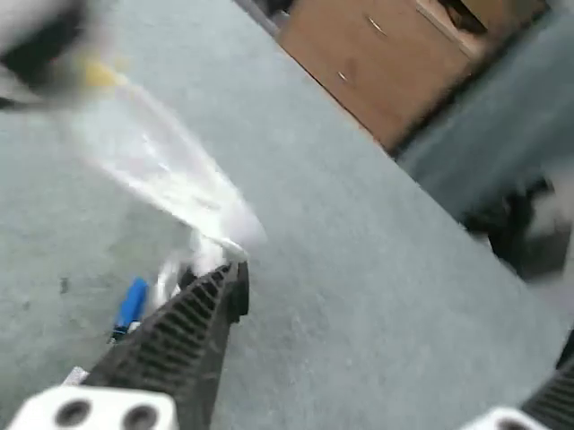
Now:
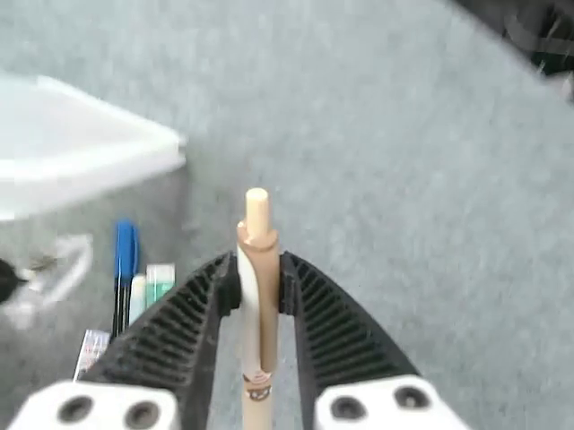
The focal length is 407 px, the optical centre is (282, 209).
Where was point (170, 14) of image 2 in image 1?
[190, 117]
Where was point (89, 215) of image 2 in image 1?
[88, 258]
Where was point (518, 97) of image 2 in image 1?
[443, 231]
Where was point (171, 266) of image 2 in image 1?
hidden
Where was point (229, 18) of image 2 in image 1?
[234, 129]
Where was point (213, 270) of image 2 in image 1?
on the gripper
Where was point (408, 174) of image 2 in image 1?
[357, 274]
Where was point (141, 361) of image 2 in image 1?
on the gripper
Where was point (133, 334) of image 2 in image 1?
on the gripper
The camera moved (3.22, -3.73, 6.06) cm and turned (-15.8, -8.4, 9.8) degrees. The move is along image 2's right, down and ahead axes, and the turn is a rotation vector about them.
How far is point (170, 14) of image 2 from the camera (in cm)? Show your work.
Match in image 1: (190, 117)
Lens distortion: small
Corrected for the turn = (190, 117) rotated by (15.8, 8.4, -9.8) degrees = (220, 7)
Disparity in x = 220 - 170 = 50 px
Pixels from centre = 220 - 282 = -62 px
Depth = (focal length * move right - pixels from centre * move ahead) / disparity = (407 * 3.22 - (-62) * 6.06) / 50 = (1310.54 - (-375.72)) / 50 = 1686.26 / 50 = 33.7 cm
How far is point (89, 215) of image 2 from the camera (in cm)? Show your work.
Match in image 1: (88, 258)
Lens distortion: small
Corrected for the turn = (88, 258) rotated by (15.8, 8.4, -9.8) degrees = (159, 171)
Disparity in x = 159 - 89 = 70 px
Pixels from centre = 159 - 282 = -123 px
Depth = (focal length * move right - pixels from centre * move ahead) / disparity = (407 * 3.22 - (-123) * 6.06) / 70 = (1310.54 - (-745.38)) / 70 = 2055.92 / 70 = 29.4 cm
